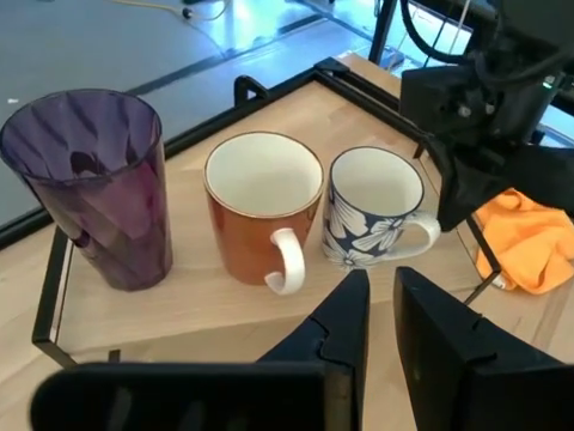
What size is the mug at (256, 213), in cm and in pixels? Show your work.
Physical span ≈ 13.8 cm
Opposite edges: (242, 282), (273, 133)
Apparent span = sqrt((273 - 242)^2 + (282 - 133)^2) = 152 px
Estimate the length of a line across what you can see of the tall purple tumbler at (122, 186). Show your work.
Physical span ≈ 13.6 cm
Opposite edges: (45, 96), (170, 243)
Apparent span = sqrt((170 - 45)^2 + (243 - 96)^2) = 193 px
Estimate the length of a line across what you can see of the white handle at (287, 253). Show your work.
Physical span ≈ 5.2 cm
Opposite edges: (282, 295), (291, 228)
Apparent span = sqrt((291 - 282)^2 + (295 - 228)^2) = 68 px
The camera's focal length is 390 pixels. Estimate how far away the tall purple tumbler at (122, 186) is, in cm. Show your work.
Distance from the camera = focal length * physical span / apparent span = 390 * 13.6 / 193 = 27.5 cm
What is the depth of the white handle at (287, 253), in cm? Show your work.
Distance from the camera = focal length * physical span / apparent span = 390 * 5.2 / 68 = 29.8 cm
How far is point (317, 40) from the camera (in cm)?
273.7
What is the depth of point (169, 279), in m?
0.358
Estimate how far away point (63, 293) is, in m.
0.322
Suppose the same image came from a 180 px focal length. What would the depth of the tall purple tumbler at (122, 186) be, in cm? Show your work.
Distance from the camera = focal length * physical span / apparent span = 180 * 13.6 / 193 = 12.7 cm
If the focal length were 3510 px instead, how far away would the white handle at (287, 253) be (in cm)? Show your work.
Distance from the camera = focal length * physical span / apparent span = 3510 * 5.2 / 68 = 268.4 cm
